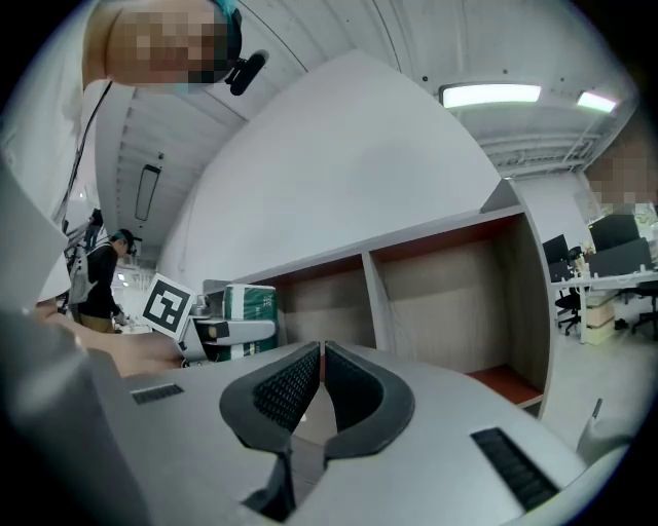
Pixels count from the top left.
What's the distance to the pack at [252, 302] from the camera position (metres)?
0.208 m
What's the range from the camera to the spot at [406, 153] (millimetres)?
345 mm
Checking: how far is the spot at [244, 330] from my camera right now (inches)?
7.0 in
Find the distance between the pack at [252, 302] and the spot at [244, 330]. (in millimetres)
43 mm
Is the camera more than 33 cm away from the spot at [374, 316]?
no
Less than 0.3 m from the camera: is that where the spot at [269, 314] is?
yes
